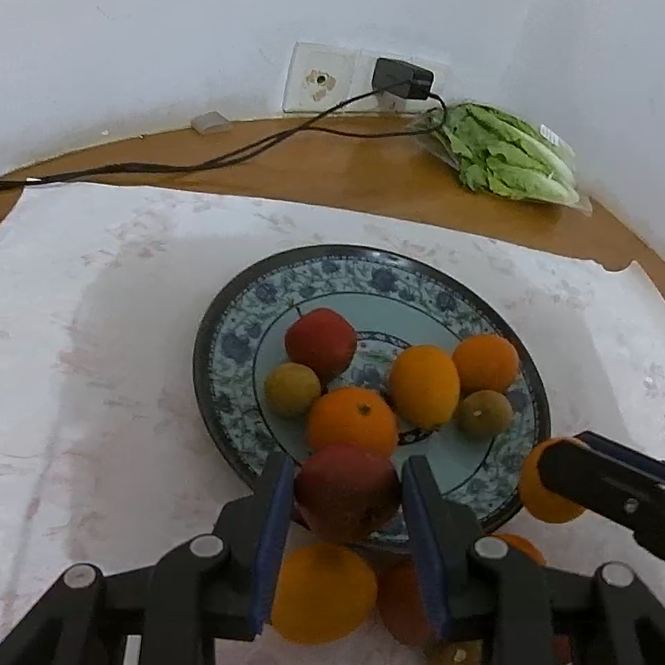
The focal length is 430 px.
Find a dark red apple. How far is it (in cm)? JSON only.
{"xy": [347, 488], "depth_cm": 11.3}
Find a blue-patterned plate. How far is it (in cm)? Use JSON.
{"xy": [397, 303], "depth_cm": 24.5}
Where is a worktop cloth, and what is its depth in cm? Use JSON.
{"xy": [42, 438], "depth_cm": 14.6}
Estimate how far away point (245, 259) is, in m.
0.252
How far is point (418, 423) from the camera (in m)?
0.183
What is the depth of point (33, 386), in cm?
15.8
